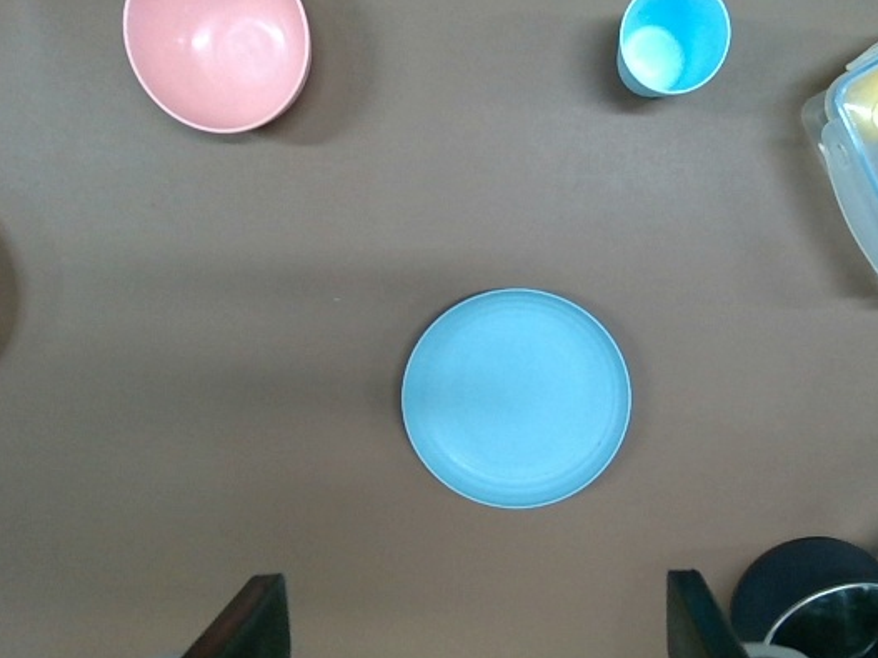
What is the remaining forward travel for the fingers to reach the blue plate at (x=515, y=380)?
413 mm

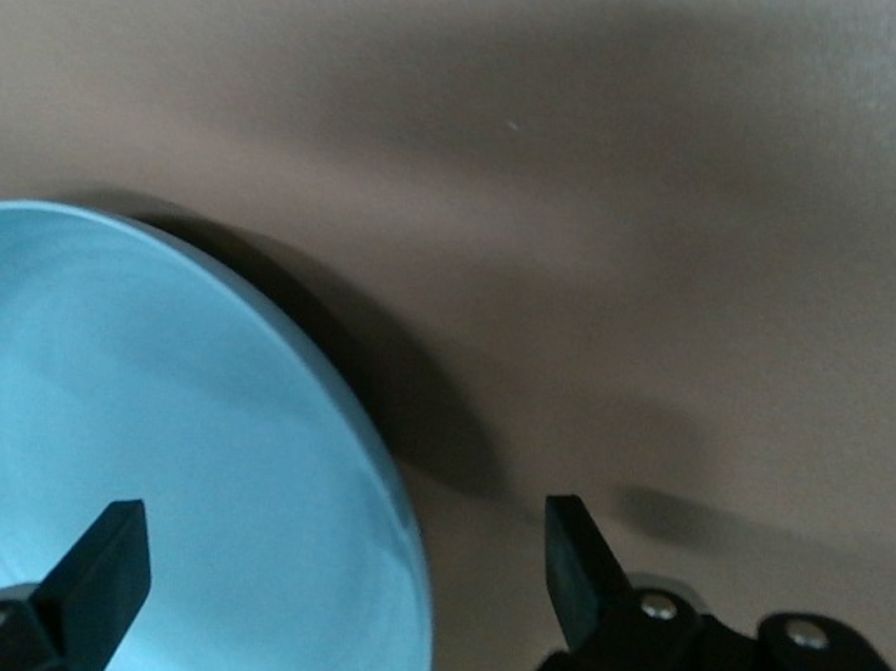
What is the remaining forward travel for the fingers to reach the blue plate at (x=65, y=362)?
50 mm

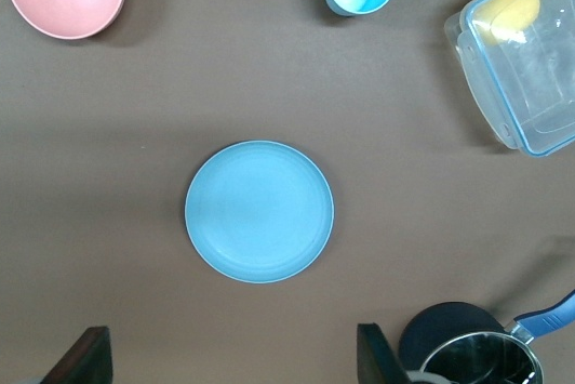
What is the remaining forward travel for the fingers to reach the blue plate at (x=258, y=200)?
413 mm

